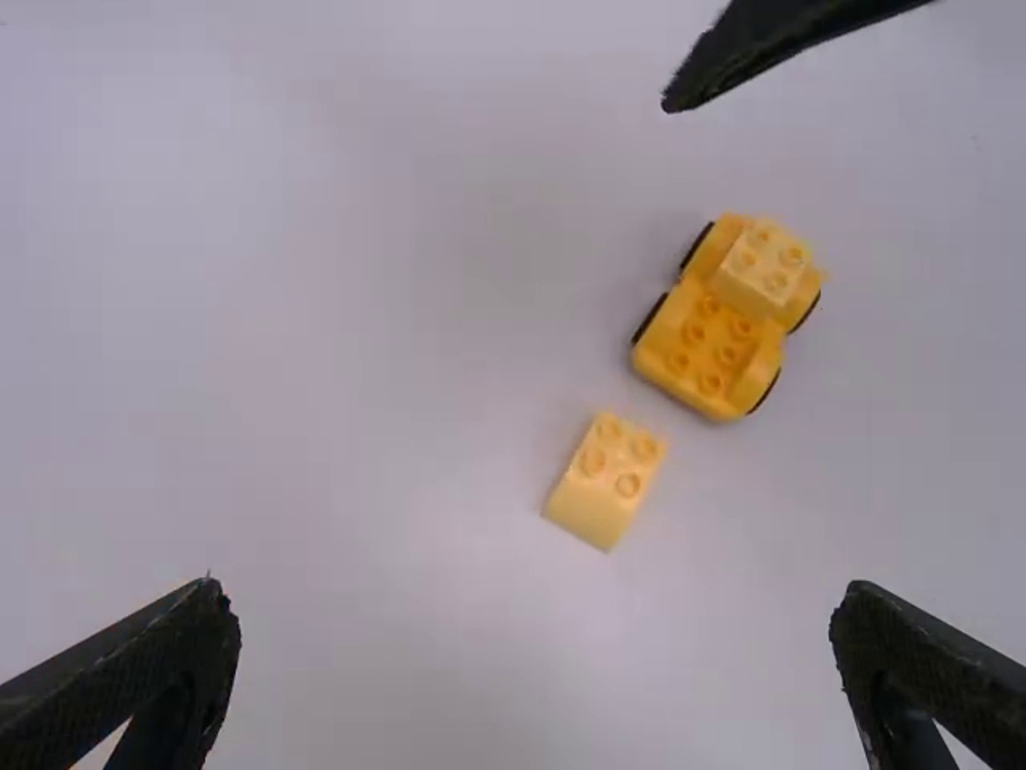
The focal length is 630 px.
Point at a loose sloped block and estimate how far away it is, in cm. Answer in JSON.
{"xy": [605, 478], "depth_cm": 24.5}
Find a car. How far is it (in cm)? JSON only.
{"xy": [725, 318], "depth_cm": 27.9}
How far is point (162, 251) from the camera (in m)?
0.28
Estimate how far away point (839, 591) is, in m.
0.26
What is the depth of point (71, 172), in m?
0.28
